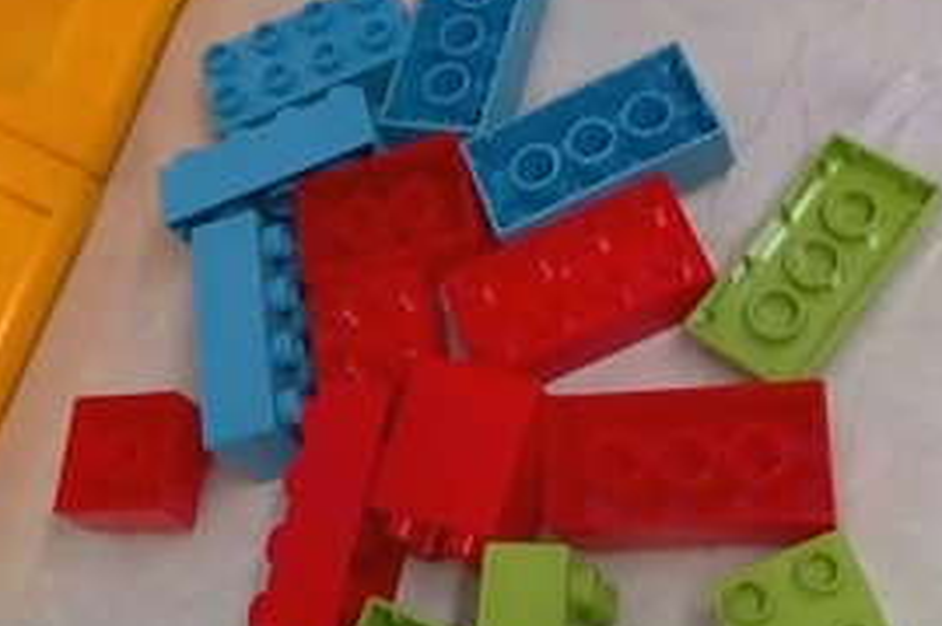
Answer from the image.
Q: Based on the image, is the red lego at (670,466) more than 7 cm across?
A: no
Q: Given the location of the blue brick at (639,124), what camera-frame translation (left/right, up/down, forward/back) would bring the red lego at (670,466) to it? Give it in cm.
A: 0.0 left, 7.8 up, 5.3 forward
